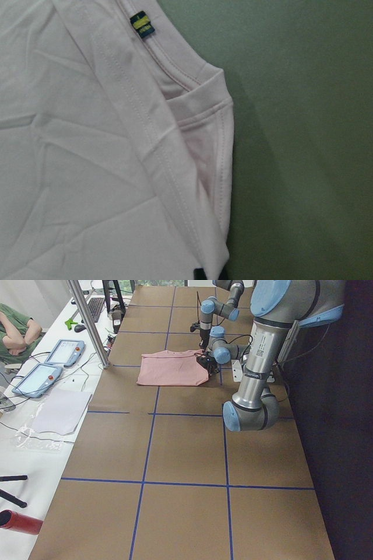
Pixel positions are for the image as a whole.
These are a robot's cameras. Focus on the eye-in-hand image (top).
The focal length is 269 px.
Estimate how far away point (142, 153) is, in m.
0.185
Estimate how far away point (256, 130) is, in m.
0.184
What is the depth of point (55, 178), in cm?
20.1
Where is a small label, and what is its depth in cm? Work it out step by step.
Position in the image: (142, 24)
Opposite edges: (135, 14), (148, 35)
Span in pixels = sqrt((148 - 135)^2 + (35 - 14)^2) = 25 px
Real span ≈ 1.8 cm
Depth = focal length * real span / span in pixels = 269 * 1.8 / 25 = 19.4 cm
